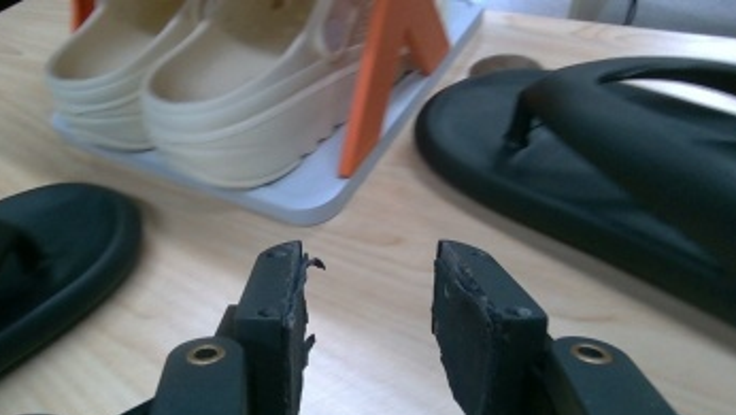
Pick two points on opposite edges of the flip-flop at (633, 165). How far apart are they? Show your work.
Actual size ~ 8.9 cm
Endpoints: (591, 252), (684, 60)
Size in pixels = sqrt((684 - 591)**2 + (252 - 60)**2) = 213 px
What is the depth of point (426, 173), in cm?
26.1
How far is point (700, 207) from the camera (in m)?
0.162
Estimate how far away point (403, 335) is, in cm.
20.0
